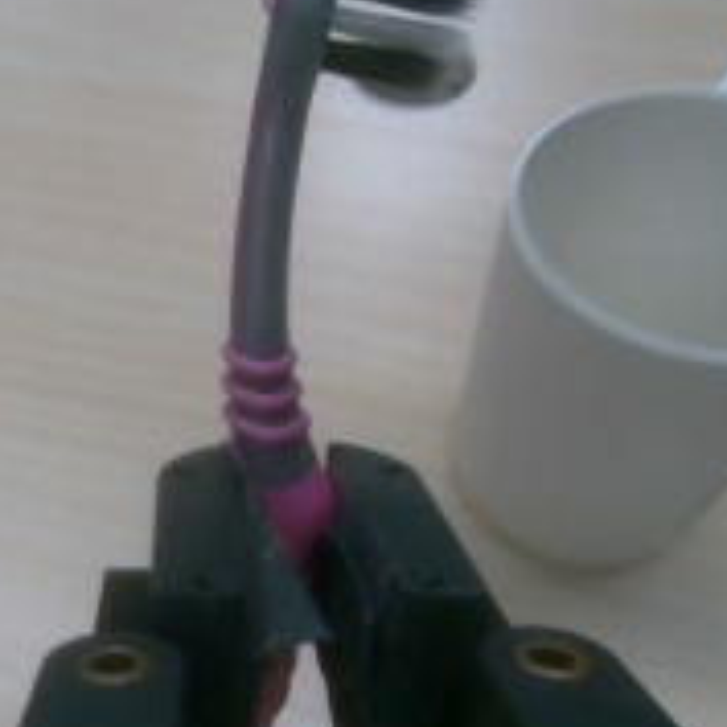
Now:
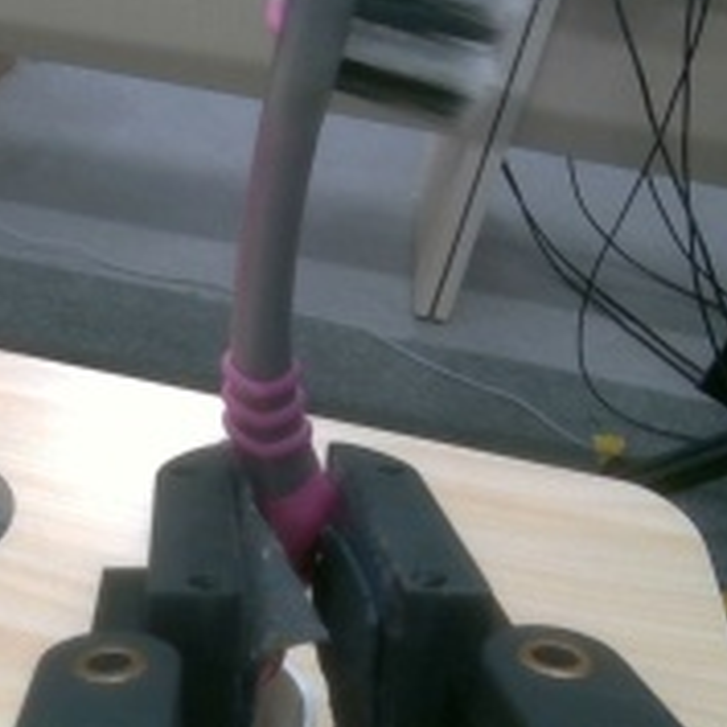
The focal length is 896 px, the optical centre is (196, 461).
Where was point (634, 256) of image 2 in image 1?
out of view
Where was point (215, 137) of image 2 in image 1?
out of view
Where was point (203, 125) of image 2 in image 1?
out of view
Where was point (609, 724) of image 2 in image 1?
on the gripper
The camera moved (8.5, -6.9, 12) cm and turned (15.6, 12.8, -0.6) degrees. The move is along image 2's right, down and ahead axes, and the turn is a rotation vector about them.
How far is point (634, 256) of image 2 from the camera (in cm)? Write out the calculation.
Match in image 1: out of view, so can't triangulate
Depth: about 175.7 cm
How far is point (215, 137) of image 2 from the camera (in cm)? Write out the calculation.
Match in image 1: out of view, so can't triangulate
Depth: about 204.3 cm
